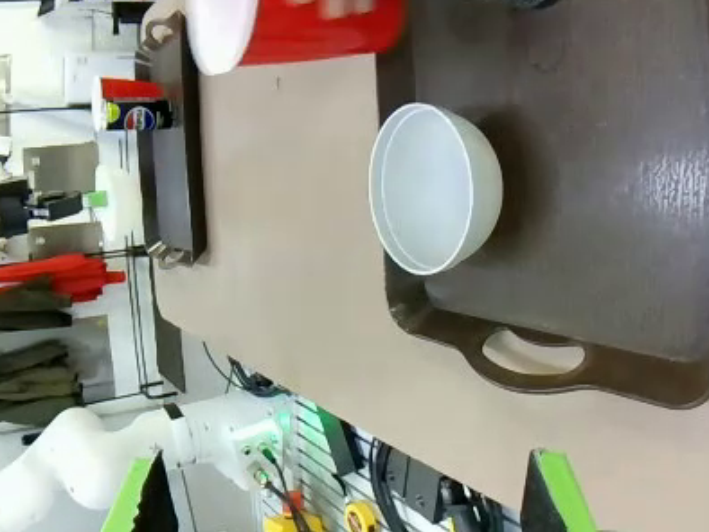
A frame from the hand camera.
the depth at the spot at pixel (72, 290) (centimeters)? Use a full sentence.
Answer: The spot at pixel (72, 290) sits 388.5 centimeters from the camera.
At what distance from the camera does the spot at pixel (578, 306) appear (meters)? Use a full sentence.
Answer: The camera sees the spot at pixel (578, 306) at a depth of 0.391 meters.
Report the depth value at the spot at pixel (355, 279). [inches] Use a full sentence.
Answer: The spot at pixel (355, 279) lies at roughly 24.2 inches from the camera.
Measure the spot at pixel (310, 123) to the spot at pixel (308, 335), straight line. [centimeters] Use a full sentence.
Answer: A straight line from the spot at pixel (310, 123) to the spot at pixel (308, 335) would be 22.9 centimeters long.
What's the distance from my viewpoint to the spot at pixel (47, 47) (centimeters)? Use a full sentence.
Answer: The depth of the spot at pixel (47, 47) is 400.2 centimeters.
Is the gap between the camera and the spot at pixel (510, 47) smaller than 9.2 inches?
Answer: No.
